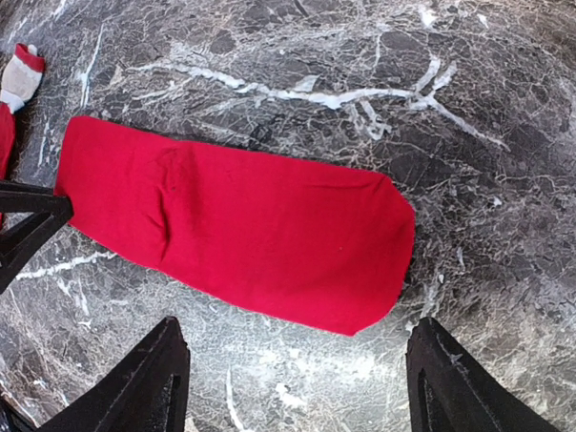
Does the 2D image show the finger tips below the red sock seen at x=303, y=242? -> Yes.
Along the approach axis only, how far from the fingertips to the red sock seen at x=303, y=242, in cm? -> The red sock seen at x=303, y=242: 7.1 centimeters.
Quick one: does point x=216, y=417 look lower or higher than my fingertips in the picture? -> In the picture, point x=216, y=417 appears lower than the fingertips.
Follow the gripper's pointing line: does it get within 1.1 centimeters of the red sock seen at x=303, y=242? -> no
